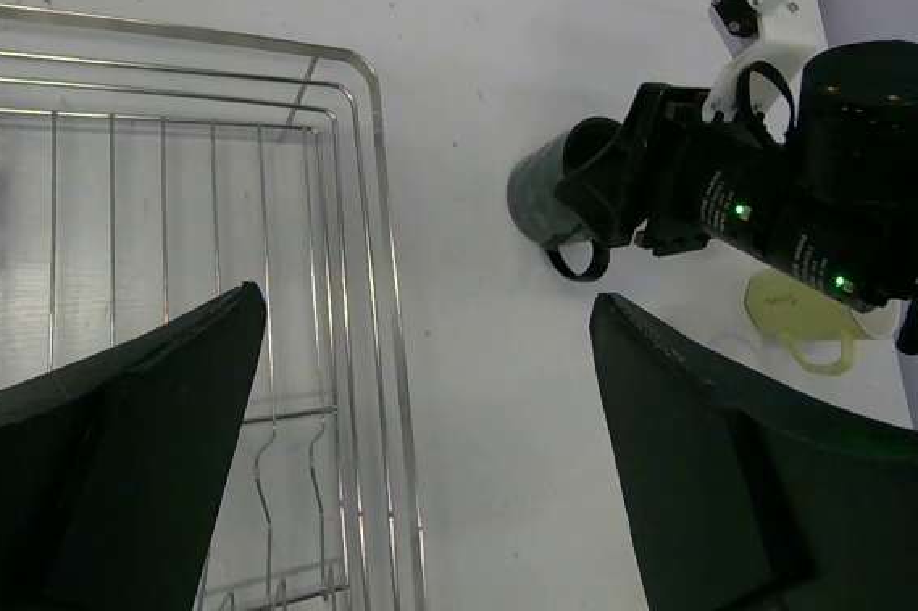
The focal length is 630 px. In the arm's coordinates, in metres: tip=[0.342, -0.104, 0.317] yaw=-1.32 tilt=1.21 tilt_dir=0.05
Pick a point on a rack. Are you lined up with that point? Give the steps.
Rack: at (175, 163)
Where the gripper would land if lowered vertically: (231, 368)
Offset right in the picture ≈ -0.051 m
Offset up in the picture ≈ 0.132 m
Picture right, in the arm's axes = (cos(yaw), sin(yaw)) = (cos(-1.32), sin(-1.32)) = (0.248, -0.969)
Picture up, in the arm's axes = (-sin(yaw), cos(yaw)) = (0.969, 0.248)
Move = offset right × picture right + offset up × picture up = -0.051 × (0.248, -0.969) + 0.132 × (0.969, 0.248) = (0.115, 0.082) m
Target = tip + move = (0.342, -0.104) + (0.115, 0.082) = (0.457, -0.022) m
Length of the move = √(0.115² + 0.082²) = 0.141 m
Lined up (within 0.02 m)? 0.141 ≥ 0.02, so no
